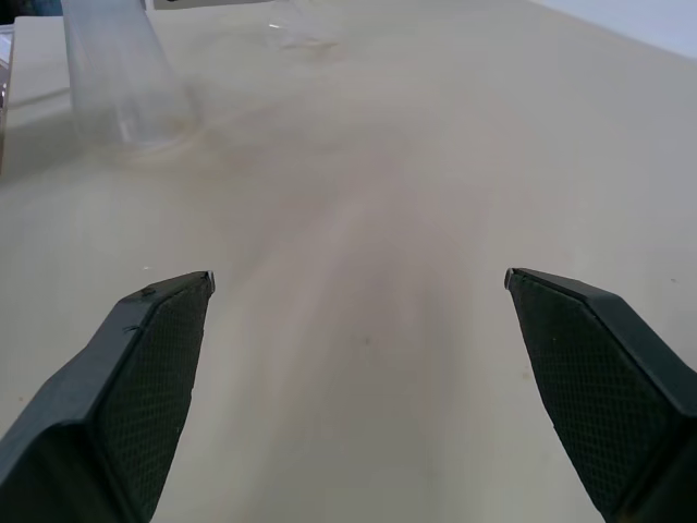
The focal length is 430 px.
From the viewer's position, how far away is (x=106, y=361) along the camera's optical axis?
61 millimetres

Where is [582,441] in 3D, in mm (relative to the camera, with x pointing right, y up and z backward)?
(41, -31, -73)

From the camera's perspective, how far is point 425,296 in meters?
0.218

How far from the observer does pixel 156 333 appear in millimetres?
70

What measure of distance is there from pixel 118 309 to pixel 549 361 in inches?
3.15

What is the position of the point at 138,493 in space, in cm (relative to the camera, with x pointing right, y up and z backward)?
(-3.1, -3.5, -6.4)

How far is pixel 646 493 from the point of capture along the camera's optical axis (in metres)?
0.060

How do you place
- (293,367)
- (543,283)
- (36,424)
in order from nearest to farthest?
1. (36,424)
2. (543,283)
3. (293,367)

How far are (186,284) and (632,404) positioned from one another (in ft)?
0.263

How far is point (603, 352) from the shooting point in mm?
66

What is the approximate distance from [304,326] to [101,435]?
14.9cm

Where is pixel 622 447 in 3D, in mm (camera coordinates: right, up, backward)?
(42, -28, -63)

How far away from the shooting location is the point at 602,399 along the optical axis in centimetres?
6.7

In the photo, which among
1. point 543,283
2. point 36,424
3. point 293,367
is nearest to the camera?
point 36,424

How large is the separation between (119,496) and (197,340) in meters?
0.037

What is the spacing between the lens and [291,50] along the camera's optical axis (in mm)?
463

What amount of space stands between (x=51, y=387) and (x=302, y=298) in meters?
0.160

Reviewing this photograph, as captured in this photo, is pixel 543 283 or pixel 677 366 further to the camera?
pixel 543 283

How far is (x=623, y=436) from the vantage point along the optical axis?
2.48 inches

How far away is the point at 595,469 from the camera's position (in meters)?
0.069

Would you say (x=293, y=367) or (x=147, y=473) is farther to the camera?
(x=293, y=367)

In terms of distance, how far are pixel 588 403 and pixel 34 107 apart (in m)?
0.423
